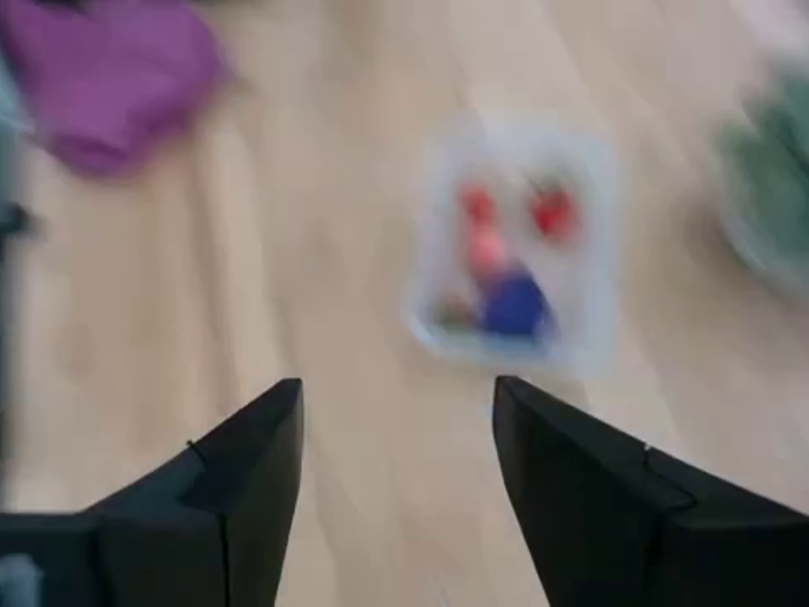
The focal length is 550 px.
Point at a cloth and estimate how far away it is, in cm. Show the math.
Pixel: (110, 73)
Edges: (19, 88), (214, 88)
Span in pixels = 214 - 19 = 195 px
Actual span: about 19.5 cm
Depth = focal length * actual span / span in pixels = 550 * 19.5 / 195 = 55.0 cm
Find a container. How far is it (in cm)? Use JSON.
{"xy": [514, 247], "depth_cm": 41.0}
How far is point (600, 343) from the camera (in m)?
0.375
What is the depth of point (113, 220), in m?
0.479
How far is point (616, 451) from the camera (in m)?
0.072
